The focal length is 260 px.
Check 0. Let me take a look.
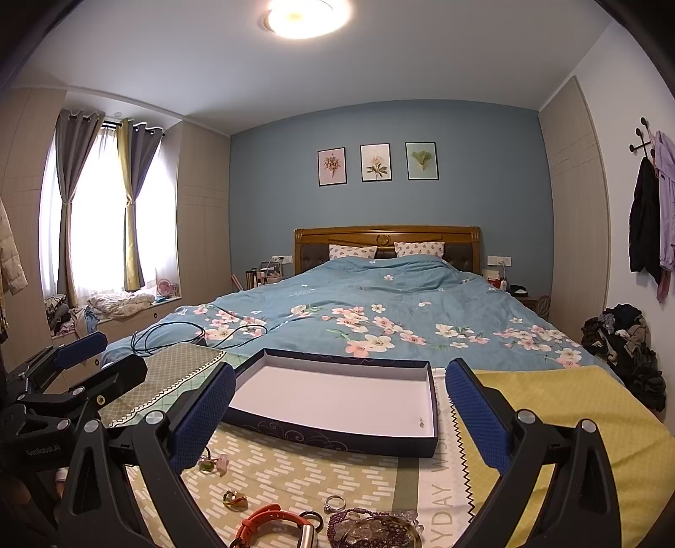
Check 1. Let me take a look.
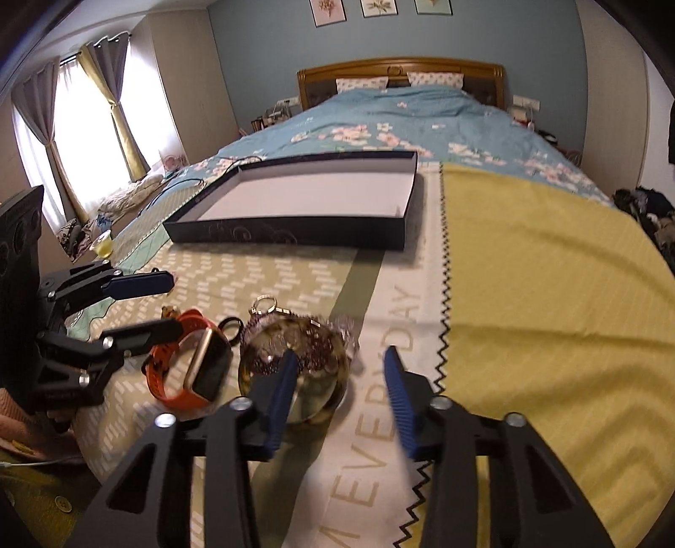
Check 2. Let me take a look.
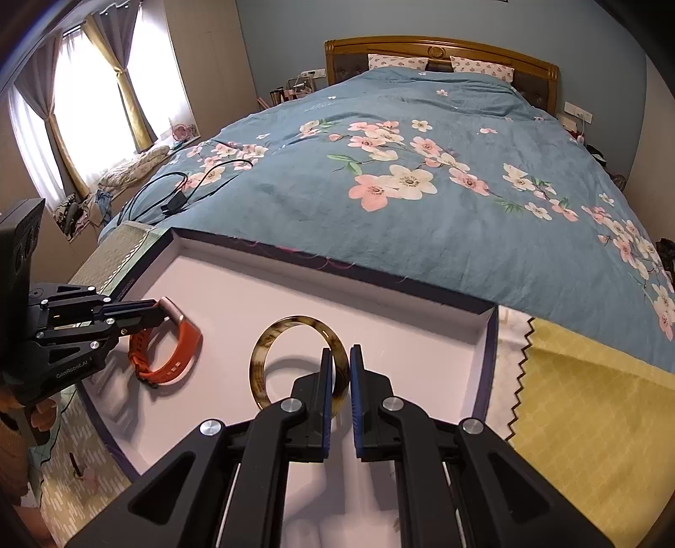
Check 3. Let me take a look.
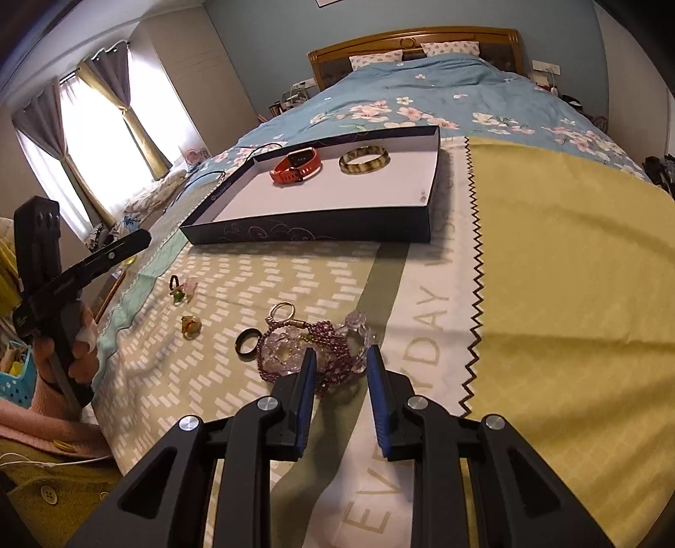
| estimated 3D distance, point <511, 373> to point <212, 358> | 0.2m |
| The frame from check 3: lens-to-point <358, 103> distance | 0.7m |
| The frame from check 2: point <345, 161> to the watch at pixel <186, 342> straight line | 0.4m |
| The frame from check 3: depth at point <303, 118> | 1.0m |
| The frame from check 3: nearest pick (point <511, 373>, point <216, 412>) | point <511, 373> |
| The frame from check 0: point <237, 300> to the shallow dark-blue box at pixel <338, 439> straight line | 1.2m |
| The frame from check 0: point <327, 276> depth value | 1.9m |
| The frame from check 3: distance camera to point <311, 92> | 2.0m |
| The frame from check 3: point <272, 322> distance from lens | 0.2m |
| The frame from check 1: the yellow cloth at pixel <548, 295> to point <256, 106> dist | 3.1m |
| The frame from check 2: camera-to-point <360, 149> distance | 0.4m |
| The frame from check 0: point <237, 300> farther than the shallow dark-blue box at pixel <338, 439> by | 1.1m |
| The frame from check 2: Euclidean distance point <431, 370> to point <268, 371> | 0.1m |
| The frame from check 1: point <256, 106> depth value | 2.2m |
